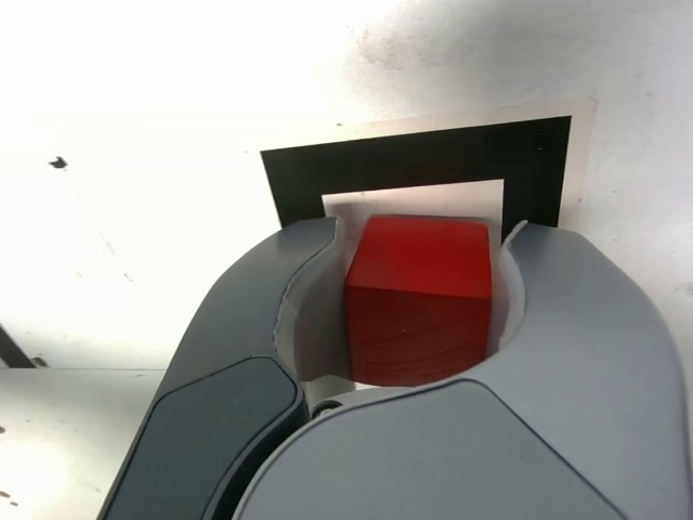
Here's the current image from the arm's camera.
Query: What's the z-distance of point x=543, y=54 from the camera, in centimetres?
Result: 11.5 centimetres
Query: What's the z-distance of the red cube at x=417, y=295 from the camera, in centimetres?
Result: 11.7 centimetres
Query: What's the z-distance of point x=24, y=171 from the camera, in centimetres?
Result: 16.2 centimetres
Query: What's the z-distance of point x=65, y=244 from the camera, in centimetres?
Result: 18.1 centimetres
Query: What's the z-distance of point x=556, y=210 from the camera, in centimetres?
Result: 14.1 centimetres
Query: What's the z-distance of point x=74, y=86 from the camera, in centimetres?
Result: 14.0 centimetres
